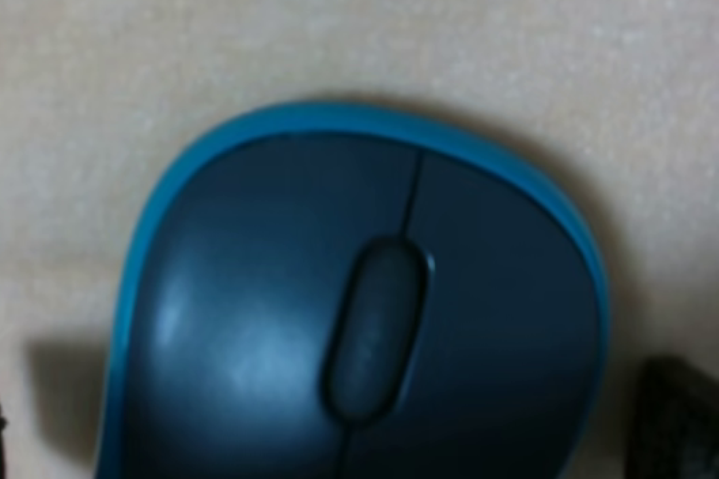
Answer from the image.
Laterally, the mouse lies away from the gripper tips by 0.2 inches to the right.
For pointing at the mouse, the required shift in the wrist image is up.
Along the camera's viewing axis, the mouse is 3.7 inches out.
